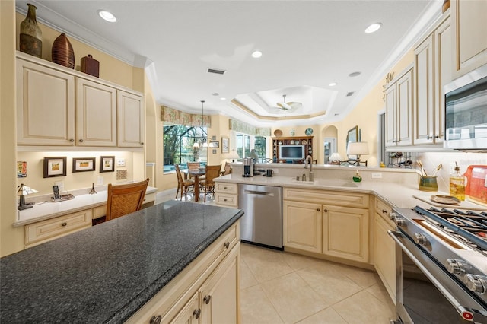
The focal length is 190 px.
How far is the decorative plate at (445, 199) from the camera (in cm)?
149.1
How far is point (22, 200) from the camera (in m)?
1.745
